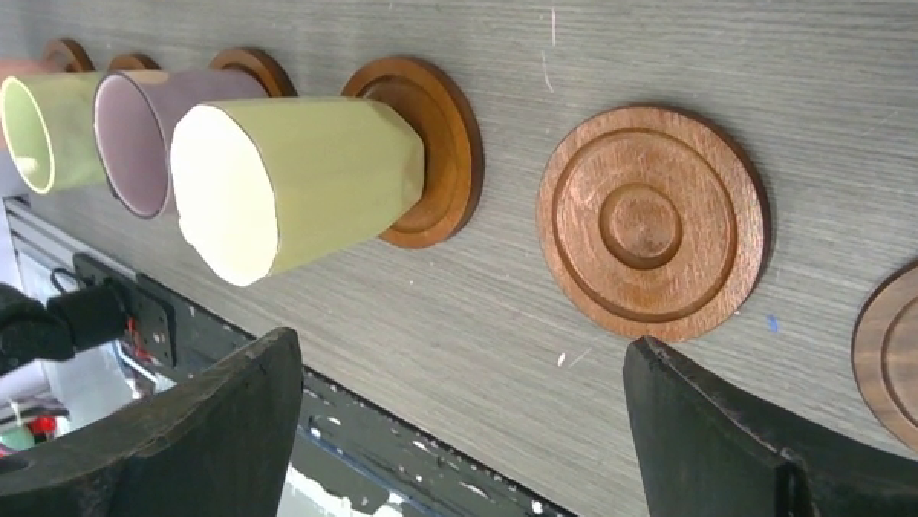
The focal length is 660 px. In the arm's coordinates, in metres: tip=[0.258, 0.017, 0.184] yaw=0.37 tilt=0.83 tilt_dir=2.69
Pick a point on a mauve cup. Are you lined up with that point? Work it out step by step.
Mauve cup: at (147, 98)
Going straight down, the gripper lands at: (707, 214)
Gap right in the picture ≈ -0.296 m
Gap up in the picture ≈ 0.043 m
Picture right, in the arm's axes = (cos(yaw), sin(yaw)) = (cos(0.37), sin(0.37)) = (0.932, 0.362)
Picture up, in the arm's axes = (-sin(yaw), cos(yaw)) = (-0.362, 0.932)
Move = gap right × picture right + gap up × picture up = -0.296 × (0.932, 0.362) + 0.043 × (-0.362, 0.932) = (-0.291, -0.067) m
Target = tip + move = (0.258, 0.017) + (-0.291, -0.067) = (-0.033, -0.050) m
Distance to move = √((-0.291)² + (-0.067)²) = 0.299 m
Lined up (within 0.02 m)? 0.299 ≥ 0.02, so no
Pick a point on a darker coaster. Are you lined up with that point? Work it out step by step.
Darker coaster: at (400, 81)
Going straight down, the gripper lands at: (707, 214)
Gap right in the picture ≈ -0.173 m
Gap up in the picture ≈ 0.051 m
Picture right, in the arm's axes = (cos(yaw), sin(yaw)) = (cos(0.37), sin(0.37)) = (0.932, 0.362)
Picture up, in the arm's axes = (-sin(yaw), cos(yaw)) = (-0.362, 0.932)
Move = gap right × picture right + gap up × picture up = -0.173 × (0.932, 0.362) + 0.051 × (-0.362, 0.932) = (-0.180, -0.015) m
Target = tip + move = (0.258, 0.017) + (-0.180, -0.015) = (0.078, 0.002) m
Distance to move = √((-0.180)² + (-0.015)²) = 0.181 m
Lined up (within 0.02 m)? 0.181 ≥ 0.02, so no
